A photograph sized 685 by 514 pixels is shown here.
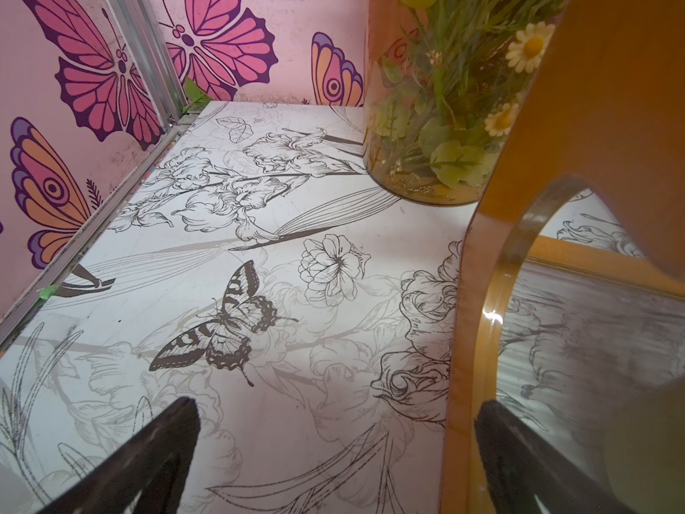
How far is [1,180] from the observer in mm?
239

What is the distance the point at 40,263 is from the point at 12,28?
193mm

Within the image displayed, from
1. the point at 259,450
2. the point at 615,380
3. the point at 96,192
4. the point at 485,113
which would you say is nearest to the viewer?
the point at 259,450

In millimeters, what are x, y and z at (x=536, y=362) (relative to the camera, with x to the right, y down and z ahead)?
(119, 61, 179)

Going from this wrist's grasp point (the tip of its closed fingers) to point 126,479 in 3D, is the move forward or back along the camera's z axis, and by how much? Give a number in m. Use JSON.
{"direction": "back", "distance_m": 0.033}

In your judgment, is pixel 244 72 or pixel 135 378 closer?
pixel 135 378

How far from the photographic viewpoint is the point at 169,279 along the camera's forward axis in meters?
0.216

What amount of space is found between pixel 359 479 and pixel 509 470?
85mm

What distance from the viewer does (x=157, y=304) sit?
8.02 inches

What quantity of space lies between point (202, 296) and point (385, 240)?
147 millimetres

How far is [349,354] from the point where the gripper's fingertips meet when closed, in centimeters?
8.6

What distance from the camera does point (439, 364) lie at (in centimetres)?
17.8

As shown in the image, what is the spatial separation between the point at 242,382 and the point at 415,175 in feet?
0.668

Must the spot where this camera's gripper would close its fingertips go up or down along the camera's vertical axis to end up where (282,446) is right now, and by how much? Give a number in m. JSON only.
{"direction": "down", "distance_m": 0.044}

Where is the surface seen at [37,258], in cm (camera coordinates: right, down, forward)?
(-29.4, 0.2, 27.2)

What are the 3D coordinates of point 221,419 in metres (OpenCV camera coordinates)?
(-0.067, 0.084, 0.160)

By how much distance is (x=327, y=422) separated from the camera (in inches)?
6.27

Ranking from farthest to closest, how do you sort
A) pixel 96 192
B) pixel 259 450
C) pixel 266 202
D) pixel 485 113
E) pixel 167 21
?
pixel 167 21 > pixel 96 192 > pixel 266 202 > pixel 485 113 > pixel 259 450

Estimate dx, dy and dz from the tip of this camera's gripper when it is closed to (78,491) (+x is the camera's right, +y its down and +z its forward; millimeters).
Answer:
(-53, -4, -37)

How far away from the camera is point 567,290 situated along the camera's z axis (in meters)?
0.209

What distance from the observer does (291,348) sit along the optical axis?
0.184 meters

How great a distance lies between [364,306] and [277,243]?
0.292 feet

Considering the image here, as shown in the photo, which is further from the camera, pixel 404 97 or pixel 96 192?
pixel 96 192

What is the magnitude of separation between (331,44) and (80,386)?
1.330 ft

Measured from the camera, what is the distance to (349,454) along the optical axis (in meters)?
0.151

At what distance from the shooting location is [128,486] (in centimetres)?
6.3

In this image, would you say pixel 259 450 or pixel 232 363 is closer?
pixel 259 450
